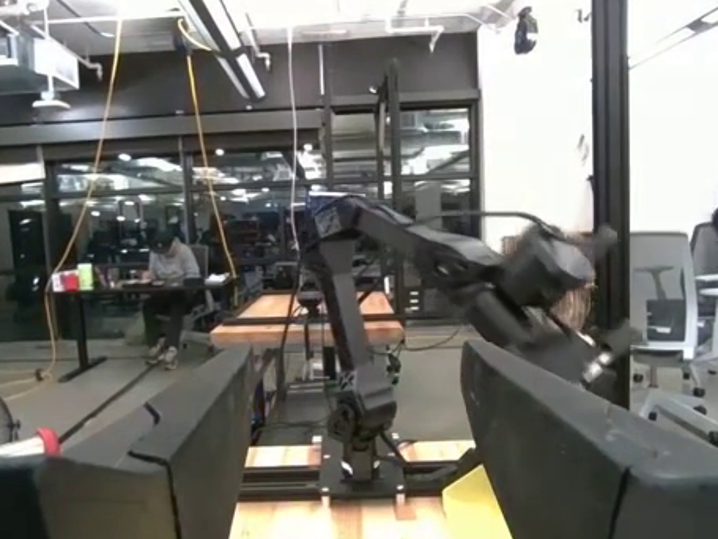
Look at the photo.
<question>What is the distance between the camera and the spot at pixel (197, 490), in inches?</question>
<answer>2.6 in</answer>
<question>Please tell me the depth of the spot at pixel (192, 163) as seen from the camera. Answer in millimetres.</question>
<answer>4718 mm</answer>
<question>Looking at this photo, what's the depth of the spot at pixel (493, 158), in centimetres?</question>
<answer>483.6 cm</answer>
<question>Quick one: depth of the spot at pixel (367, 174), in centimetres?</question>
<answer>480.4 cm</answer>
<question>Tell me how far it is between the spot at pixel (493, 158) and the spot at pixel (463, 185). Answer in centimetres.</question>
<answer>37.5 cm</answer>
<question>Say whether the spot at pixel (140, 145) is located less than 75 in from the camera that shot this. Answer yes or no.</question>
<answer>No</answer>
